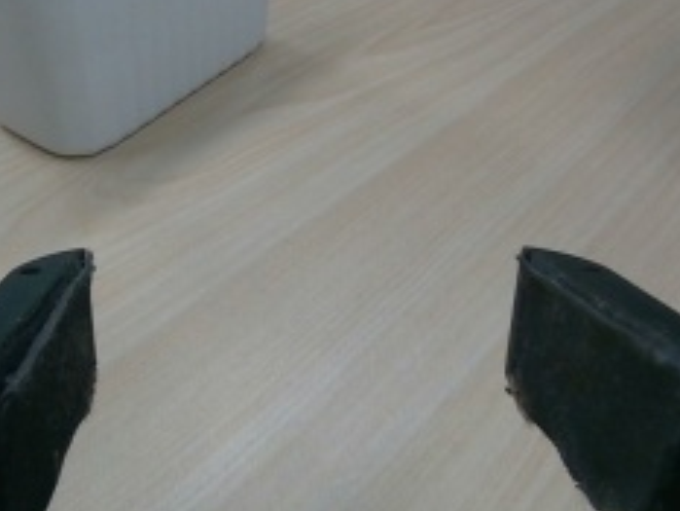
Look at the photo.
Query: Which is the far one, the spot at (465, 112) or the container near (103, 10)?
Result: The spot at (465, 112)
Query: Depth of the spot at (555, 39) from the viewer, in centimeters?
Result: 38.0 cm
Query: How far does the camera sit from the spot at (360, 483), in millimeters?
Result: 181 mm
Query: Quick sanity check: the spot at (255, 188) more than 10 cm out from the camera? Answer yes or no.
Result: Yes
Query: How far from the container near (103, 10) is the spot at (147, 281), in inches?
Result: 3.9 in
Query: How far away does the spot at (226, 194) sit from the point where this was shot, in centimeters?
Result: 25.4 cm
